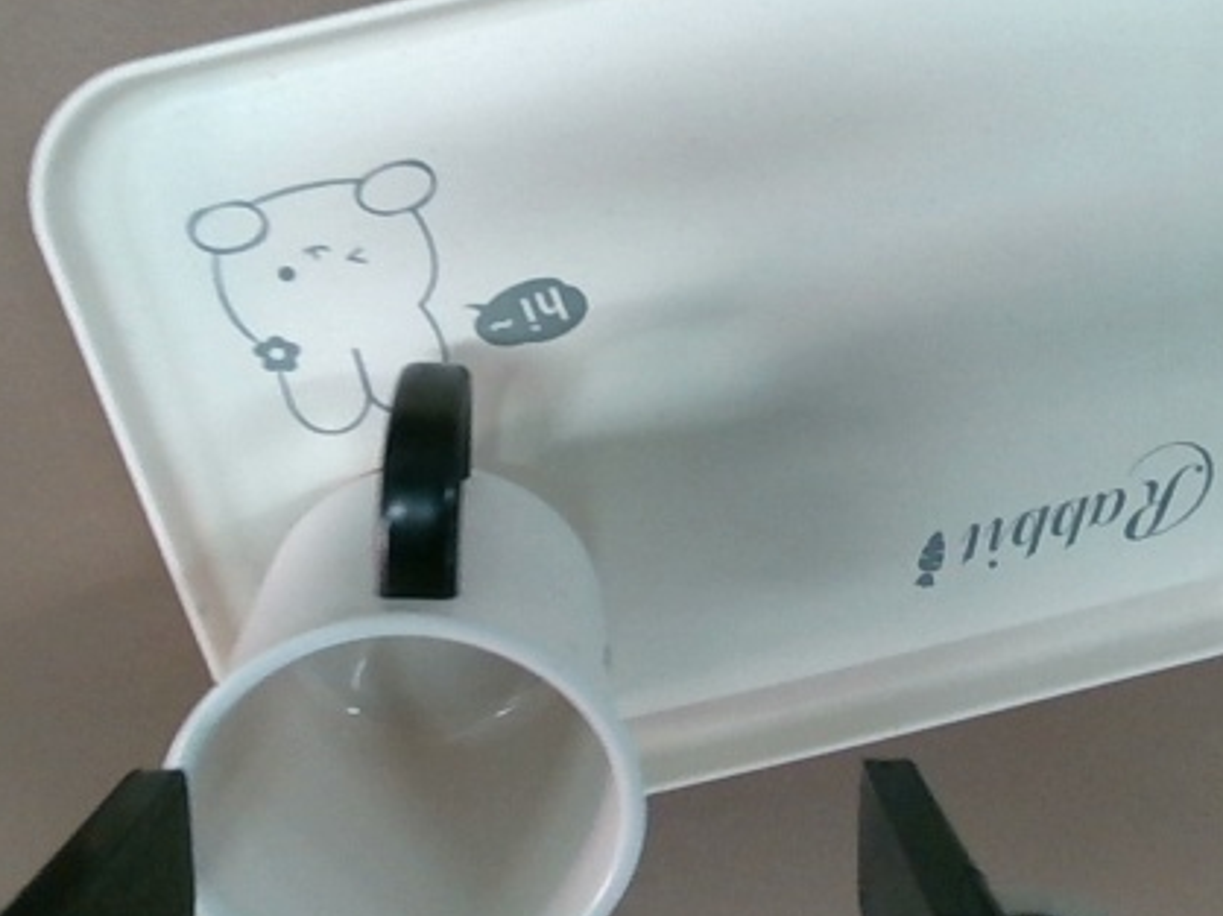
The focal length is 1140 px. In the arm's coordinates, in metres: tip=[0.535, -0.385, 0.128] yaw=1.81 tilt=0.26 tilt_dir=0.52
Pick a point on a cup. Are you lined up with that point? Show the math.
Cup: at (408, 832)
Where the gripper would land: (523, 432)
Gap right in the picture ≈ -0.032 m
Gap up in the picture ≈ -0.085 m
Picture right, in the arm's axes = (cos(yaw), sin(yaw)) = (cos(1.81), sin(1.81)) = (-0.237, 0.972)
Picture up, in the arm's axes = (-sin(yaw), cos(yaw)) = (-0.972, -0.237)
Move = gap right · picture right + gap up · picture up = -0.032 · (-0.237, 0.972) + (-0.085) · (-0.972, -0.237) = (0.090, -0.011) m
Goal = tip + move = (0.535, -0.385) + (0.090, -0.011) = (0.625, -0.396) m
Distance to move = √(0.090² + (-0.011)²) = 0.091 m
Lined up (within 0.02 m)? 0.091 ≥ 0.02, so no
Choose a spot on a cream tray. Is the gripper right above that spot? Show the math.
Cream tray: at (975, 235)
Where the gripper would land: (523, 432)
Gap right in the picture ≈ 0.115 m
Gap up in the picture ≈ 0.047 m
Picture right, in the arm's axes = (cos(yaw), sin(yaw)) = (cos(1.81), sin(1.81)) = (-0.237, 0.972)
Picture up, in the arm's axes = (-sin(yaw), cos(yaw)) = (-0.972, -0.237)
Move = gap right · picture right + gap up · picture up = 0.115 · (-0.237, 0.972) + 0.047 · (-0.972, -0.237) = (-0.073, 0.101) m
Goal = tip + move = (0.535, -0.385) + (-0.073, 0.101) = (0.462, -0.284) m
Distance to move = √((-0.073)² + 0.101²) = 0.125 m
Lined up (within 0.02 m)? 0.125 ≥ 0.02, so no
